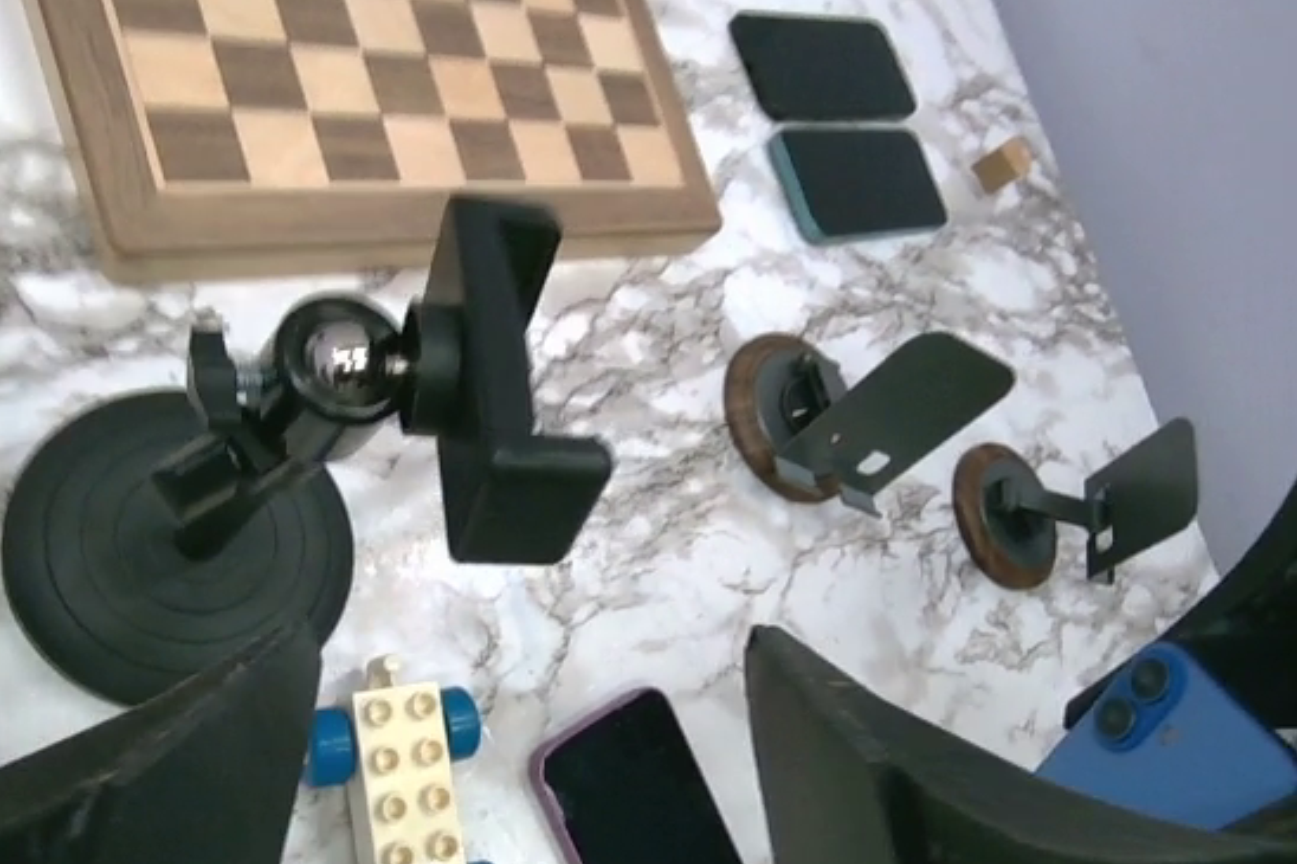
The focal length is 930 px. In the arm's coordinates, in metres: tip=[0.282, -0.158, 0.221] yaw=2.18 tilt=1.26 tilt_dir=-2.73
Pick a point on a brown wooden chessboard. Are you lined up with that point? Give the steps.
Brown wooden chessboard: at (275, 112)
Going straight down, the gripper lands at: (248, 758)
Gap right in the image ~ -0.023 m (measured in the arm's xy plane; from this camera angle, the point appears right of the landing spot)
Gap up in the image ~ 0.237 m
Image right, in the arm's axes = (cos(yaw), sin(yaw)) = (cos(2.18), sin(2.18)) = (-0.572, 0.820)
Image up, in the arm's axes = (-sin(yaw), cos(yaw)) = (-0.820, -0.572)
Move = gap right * image right + gap up * image up = -0.023 * (-0.572, 0.820) + 0.237 * (-0.820, -0.572) = (-0.181, -0.154) m
Goal = tip + move = (0.282, -0.158) + (-0.181, -0.154) = (0.101, -0.312) m
Length of the move = sqrt((-0.181)**2 + (-0.154)**2) = 0.238 m
Lined up (within 0.02 m)? 0.238 >= 0.02, so no
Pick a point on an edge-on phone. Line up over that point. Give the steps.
Edge-on phone: at (1165, 746)
Going straight down, the gripper lands at: (248, 758)
Gap right in the image ~ 0.242 m
Gap up in the image ~ -0.002 m
Image right, in the arm's axes = (cos(yaw), sin(yaw)) = (cos(2.18), sin(2.18)) = (-0.572, 0.820)
Image up, in the arm's axes = (-sin(yaw), cos(yaw)) = (-0.820, -0.572)
Move = gap right * image right + gap up * image up = 0.242 * (-0.572, 0.820) + (-0.002) * (-0.820, -0.572) = (-0.137, 0.200) m
Goal = tip + move = (0.282, -0.158) + (-0.137, 0.200) = (0.145, 0.042) m
Length of the move = sqrt((-0.137)**2 + 0.200**2) = 0.242 m
Lined up before moving (within 0.02 m)? 0.242 >= 0.02, so no
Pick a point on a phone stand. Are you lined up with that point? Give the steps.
Phone stand: at (817, 439)
Going straight down, the gripper lands at: (248, 758)
Gap right in the image ~ 0.236 m
Gap up in the image ~ 0.153 m
Image right, in the arm's axes = (cos(yaw), sin(yaw)) = (cos(2.18), sin(2.18)) = (-0.572, 0.820)
Image up, in the arm's axes = (-sin(yaw), cos(yaw)) = (-0.820, -0.572)
Move = gap right * image right + gap up * image up = 0.236 * (-0.572, 0.820) + 0.153 * (-0.820, -0.572) = (-0.260, 0.106) m
Goal = tip + move = (0.282, -0.158) + (-0.260, 0.106) = (0.022, -0.052) m
Length of the move = sqrt((-0.260)**2 + 0.106**2) = 0.281 m
Lined up (within 0.02 m)? 0.281 >= 0.02, so no
